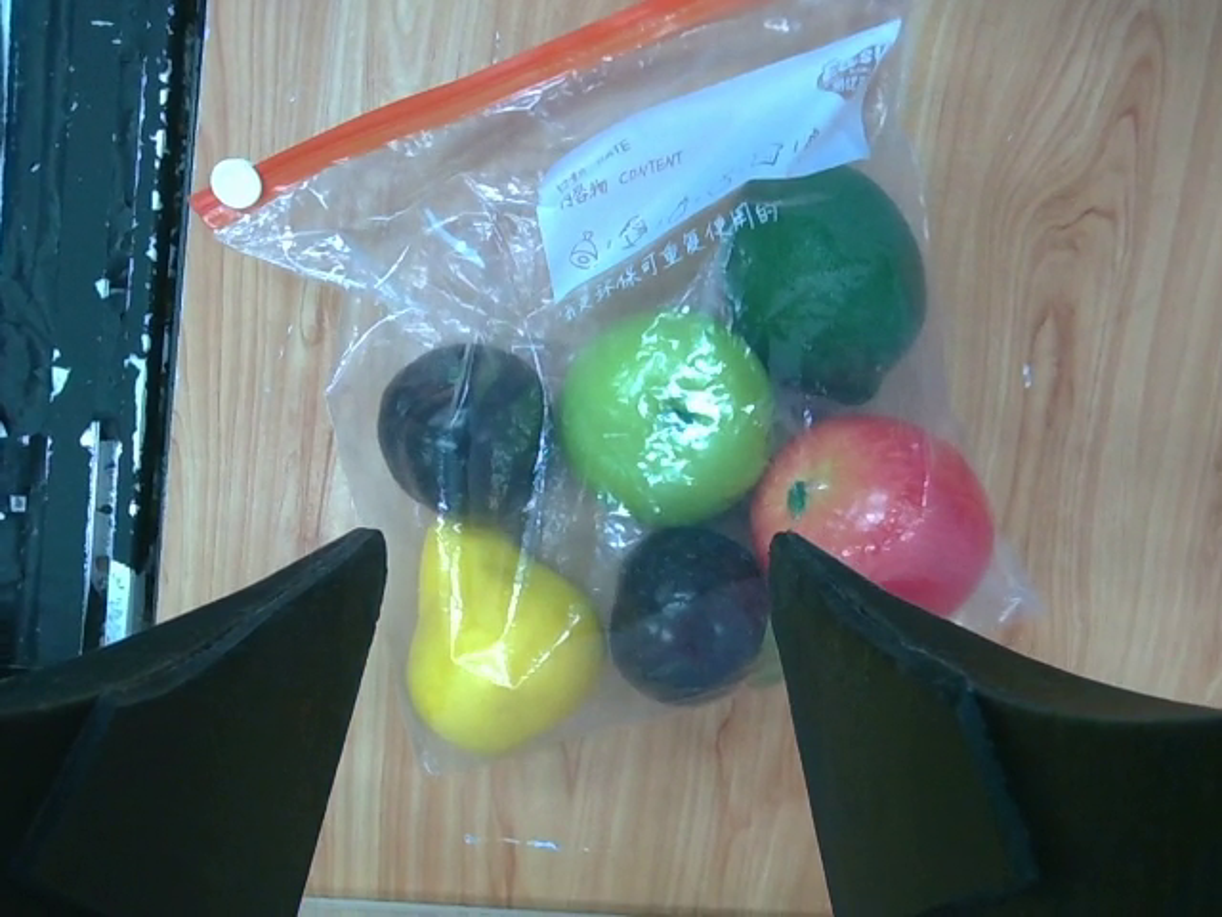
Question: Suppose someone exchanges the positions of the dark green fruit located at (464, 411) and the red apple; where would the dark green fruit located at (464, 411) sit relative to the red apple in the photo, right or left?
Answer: right

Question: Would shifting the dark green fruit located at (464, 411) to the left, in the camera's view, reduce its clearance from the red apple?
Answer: no

